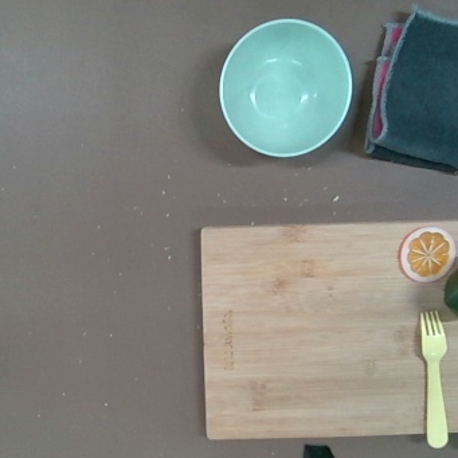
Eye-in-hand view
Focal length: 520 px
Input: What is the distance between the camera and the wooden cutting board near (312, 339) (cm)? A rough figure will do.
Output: 55 centimeters
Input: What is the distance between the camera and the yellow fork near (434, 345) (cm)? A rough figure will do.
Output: 54 centimeters
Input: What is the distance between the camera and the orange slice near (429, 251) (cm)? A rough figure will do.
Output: 53 centimeters
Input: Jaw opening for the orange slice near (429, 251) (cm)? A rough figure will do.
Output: 6 centimeters
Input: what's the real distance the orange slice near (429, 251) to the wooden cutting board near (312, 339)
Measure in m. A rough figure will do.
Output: 0.15 meters
